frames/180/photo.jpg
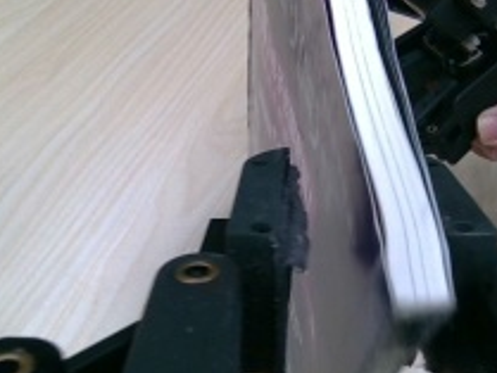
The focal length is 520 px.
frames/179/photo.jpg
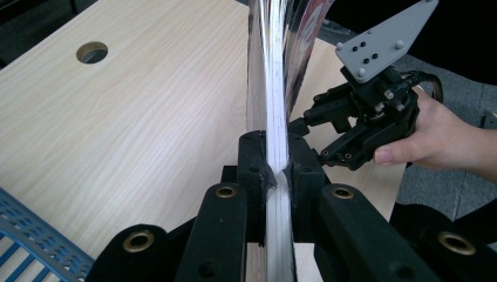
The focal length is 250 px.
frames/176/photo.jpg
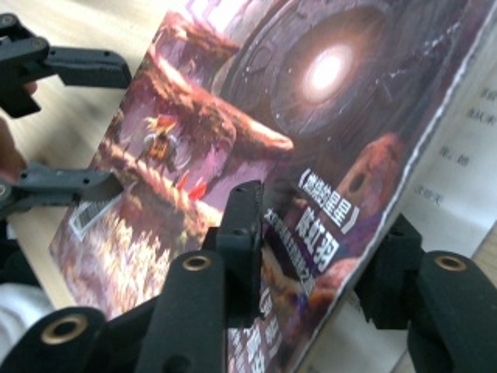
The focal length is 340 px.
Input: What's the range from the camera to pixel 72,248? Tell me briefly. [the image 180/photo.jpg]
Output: About 35.8 centimeters from the camera.
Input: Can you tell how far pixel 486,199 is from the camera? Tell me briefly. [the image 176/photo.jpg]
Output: Depth: 9.4 centimeters.
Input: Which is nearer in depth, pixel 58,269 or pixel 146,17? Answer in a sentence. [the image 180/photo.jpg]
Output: The closer one is pixel 58,269.
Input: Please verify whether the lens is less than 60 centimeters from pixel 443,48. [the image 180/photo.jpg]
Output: Yes
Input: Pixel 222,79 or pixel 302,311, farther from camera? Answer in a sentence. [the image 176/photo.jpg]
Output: I'd go with pixel 222,79.
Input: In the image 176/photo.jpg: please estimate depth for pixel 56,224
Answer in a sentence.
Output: The camera is 23.0 centimeters from pixel 56,224.
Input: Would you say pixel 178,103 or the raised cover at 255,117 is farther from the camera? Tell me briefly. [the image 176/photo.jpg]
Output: Farther: pixel 178,103
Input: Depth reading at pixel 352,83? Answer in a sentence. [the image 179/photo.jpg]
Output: Pixel 352,83 sits about 23.7 centimeters away.
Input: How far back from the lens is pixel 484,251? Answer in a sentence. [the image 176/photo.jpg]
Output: It's 9.2 centimeters away.
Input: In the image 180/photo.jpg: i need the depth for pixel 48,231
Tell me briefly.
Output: Somewhere near 36.5 centimeters.
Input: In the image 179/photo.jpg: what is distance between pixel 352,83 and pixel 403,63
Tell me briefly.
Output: Around 130.9 centimeters.
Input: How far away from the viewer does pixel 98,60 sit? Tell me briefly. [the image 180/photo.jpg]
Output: Roughly 46.5 centimeters.
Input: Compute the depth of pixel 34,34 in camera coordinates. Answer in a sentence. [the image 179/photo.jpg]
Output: Pixel 34,34 sits about 125.8 centimeters away.
